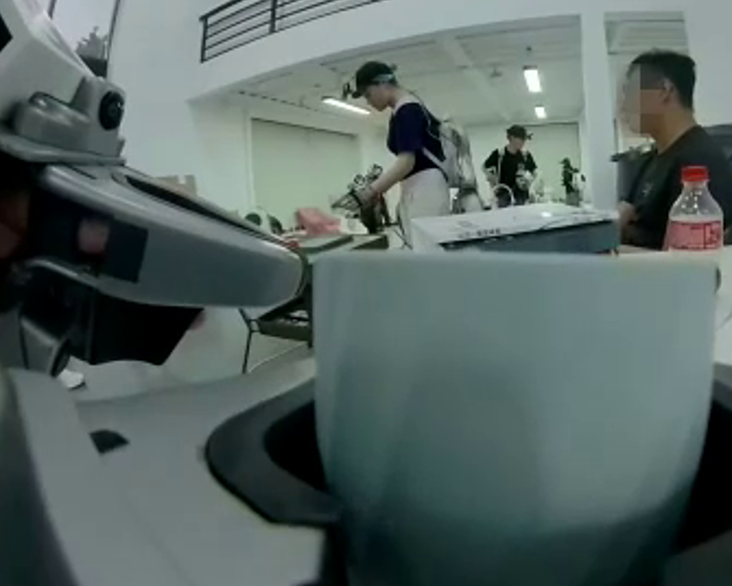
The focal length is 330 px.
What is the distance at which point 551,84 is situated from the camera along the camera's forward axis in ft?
12.52

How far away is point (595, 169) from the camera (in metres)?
2.12

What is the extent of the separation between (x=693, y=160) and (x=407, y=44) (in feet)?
10.92

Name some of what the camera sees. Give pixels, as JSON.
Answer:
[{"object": "cup", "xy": [518, 460]}]

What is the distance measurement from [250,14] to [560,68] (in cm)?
455.6

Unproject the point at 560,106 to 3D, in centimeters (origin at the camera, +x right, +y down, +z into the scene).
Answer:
(327.7, -328.2, 446.9)

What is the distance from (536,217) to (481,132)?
6.38 m

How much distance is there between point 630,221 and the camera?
77.7 cm

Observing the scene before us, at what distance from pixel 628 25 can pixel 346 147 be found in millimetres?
6768

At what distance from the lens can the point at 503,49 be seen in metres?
2.97

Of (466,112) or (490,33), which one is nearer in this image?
(490,33)

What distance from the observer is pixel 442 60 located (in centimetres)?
346.6

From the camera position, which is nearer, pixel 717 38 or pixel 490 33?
pixel 717 38

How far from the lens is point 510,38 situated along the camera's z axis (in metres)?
2.68

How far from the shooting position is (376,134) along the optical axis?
285.87 inches

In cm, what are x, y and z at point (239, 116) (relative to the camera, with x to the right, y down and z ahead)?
(-241.9, -287.2, 555.3)

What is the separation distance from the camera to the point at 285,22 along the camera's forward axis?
140.71 inches

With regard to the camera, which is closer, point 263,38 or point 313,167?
point 263,38
